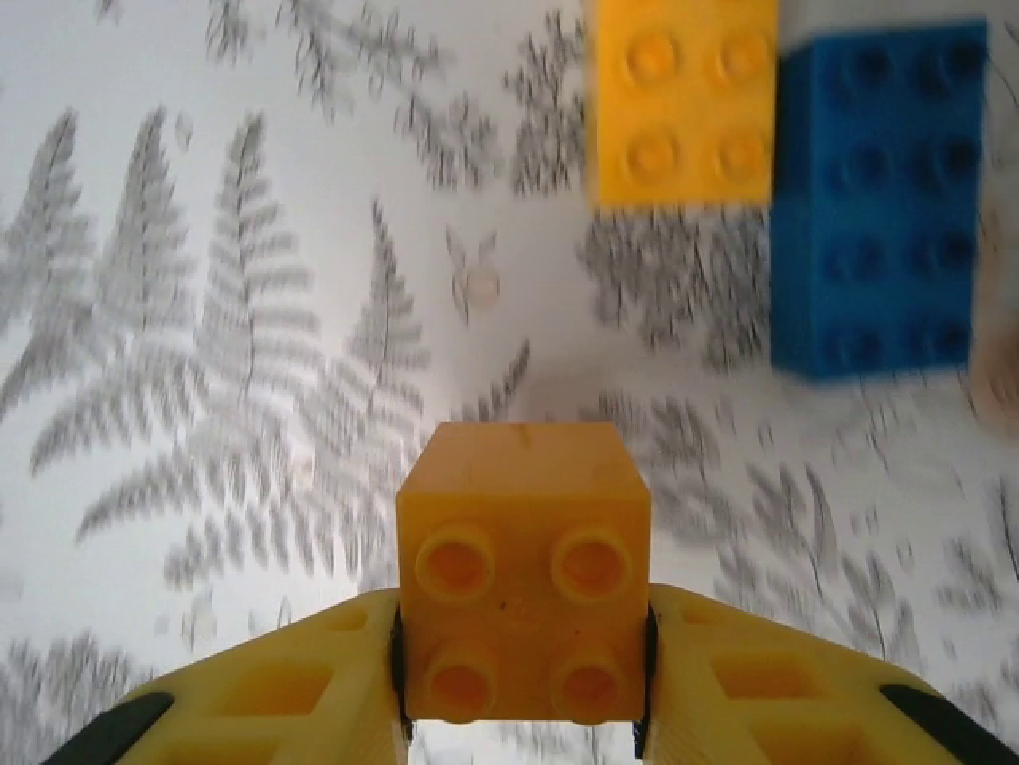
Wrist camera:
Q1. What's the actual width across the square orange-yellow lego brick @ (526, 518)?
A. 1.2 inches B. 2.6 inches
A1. A.

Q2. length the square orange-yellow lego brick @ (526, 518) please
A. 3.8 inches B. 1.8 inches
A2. B.

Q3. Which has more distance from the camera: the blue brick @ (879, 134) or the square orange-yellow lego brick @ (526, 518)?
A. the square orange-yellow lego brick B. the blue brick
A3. B.

